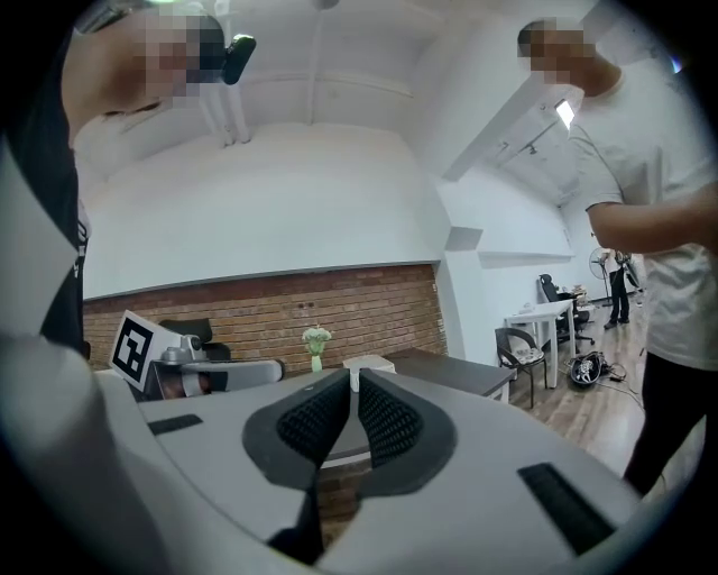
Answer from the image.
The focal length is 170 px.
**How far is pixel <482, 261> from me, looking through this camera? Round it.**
1.7 m.

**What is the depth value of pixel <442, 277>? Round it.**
1.4 m.

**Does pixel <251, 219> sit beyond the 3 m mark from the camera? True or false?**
False.

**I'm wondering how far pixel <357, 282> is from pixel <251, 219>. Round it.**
0.9 m.

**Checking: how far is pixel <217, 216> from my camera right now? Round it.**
1.0 m.

